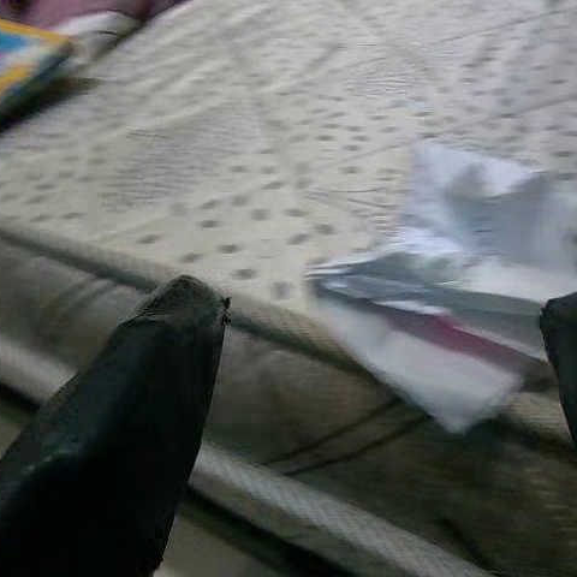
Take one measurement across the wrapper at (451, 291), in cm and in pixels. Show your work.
Actual span: about 7.2 cm
Edge pixels: (382, 381), (542, 175)
Apparent span = sqrt((542 - 382)^2 + (381 - 175)^2) = 261 px
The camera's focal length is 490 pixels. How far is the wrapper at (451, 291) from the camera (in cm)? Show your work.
Distance = focal length * actual span / apparent span = 490 * 7.2 / 261 = 13.5 cm
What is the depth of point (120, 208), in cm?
23.5
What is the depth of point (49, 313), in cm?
22.4
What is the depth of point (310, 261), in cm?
18.8
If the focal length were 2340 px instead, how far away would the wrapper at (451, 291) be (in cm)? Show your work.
Distance = focal length * actual span / apparent span = 2340 * 7.2 / 261 = 64.6 cm
